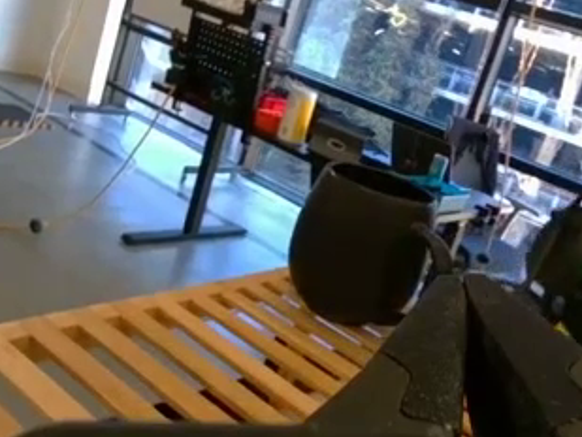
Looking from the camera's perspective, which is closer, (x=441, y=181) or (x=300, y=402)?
(x=300, y=402)

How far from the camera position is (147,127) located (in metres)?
4.672

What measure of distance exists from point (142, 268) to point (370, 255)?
8.278ft

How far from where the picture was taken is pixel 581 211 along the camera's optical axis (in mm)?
503

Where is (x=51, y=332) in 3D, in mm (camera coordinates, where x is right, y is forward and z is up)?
(-126, 359, -61)

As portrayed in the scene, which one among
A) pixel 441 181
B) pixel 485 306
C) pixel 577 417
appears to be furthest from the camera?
pixel 441 181

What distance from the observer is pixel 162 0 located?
172.82 inches

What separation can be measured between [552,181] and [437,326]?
11.416 ft

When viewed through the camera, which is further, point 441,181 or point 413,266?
point 441,181

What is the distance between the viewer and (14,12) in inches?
189.50

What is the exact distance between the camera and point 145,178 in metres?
4.014

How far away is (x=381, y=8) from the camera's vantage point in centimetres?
373.7

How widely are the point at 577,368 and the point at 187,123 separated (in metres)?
4.427

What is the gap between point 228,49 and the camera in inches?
103.32

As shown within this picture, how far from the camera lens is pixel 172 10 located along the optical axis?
4362 millimetres

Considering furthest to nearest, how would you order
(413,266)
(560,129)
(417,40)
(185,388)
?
(417,40)
(560,129)
(413,266)
(185,388)

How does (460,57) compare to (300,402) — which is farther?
(460,57)

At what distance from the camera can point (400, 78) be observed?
370.9 centimetres

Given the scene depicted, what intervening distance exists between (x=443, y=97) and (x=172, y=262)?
1.818 metres

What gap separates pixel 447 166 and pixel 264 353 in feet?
7.611

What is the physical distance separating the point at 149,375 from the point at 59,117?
4609 millimetres

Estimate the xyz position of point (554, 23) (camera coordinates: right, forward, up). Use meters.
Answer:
(1.465, 3.156, 1.089)

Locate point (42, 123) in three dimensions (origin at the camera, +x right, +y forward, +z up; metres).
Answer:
(-1.632, 4.415, 0.647)
